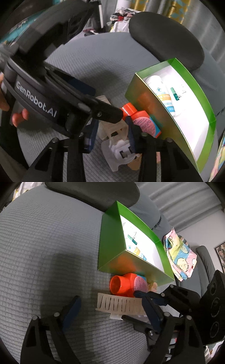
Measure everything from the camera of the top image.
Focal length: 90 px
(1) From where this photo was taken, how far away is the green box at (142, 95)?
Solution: about 5 inches
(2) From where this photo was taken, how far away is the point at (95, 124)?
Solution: about 4 inches
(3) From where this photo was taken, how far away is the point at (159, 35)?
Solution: about 10 inches
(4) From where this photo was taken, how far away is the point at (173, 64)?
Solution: about 8 inches
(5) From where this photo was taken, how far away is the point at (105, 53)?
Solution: about 10 inches
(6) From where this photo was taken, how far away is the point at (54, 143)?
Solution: about 2 inches
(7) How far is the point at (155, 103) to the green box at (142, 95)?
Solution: about 1 inch
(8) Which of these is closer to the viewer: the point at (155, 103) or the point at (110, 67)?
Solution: the point at (155, 103)
